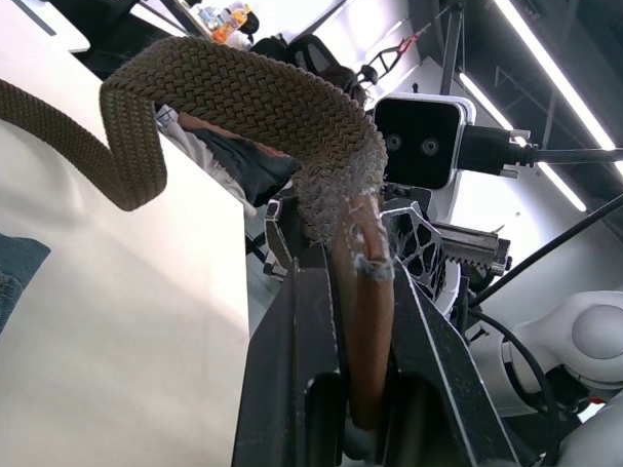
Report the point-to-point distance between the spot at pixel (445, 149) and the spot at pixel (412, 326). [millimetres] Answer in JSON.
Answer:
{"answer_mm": 137}
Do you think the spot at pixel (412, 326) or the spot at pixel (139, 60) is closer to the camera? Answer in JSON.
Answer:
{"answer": "spot at pixel (412, 326)"}
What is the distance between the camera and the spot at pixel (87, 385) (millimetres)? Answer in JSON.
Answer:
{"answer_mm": 233}
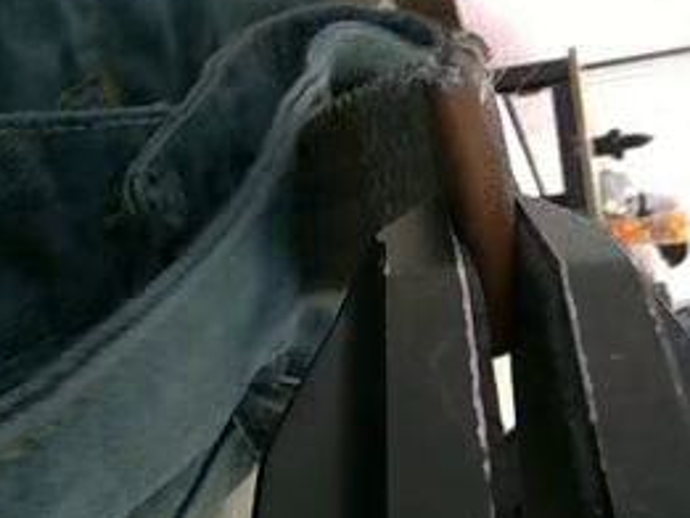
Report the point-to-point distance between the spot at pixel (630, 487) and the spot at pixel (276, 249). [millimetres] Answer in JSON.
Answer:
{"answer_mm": 84}
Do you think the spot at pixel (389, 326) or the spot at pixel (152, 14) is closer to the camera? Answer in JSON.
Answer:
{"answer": "spot at pixel (389, 326)"}
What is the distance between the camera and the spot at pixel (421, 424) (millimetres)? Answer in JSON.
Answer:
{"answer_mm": 68}
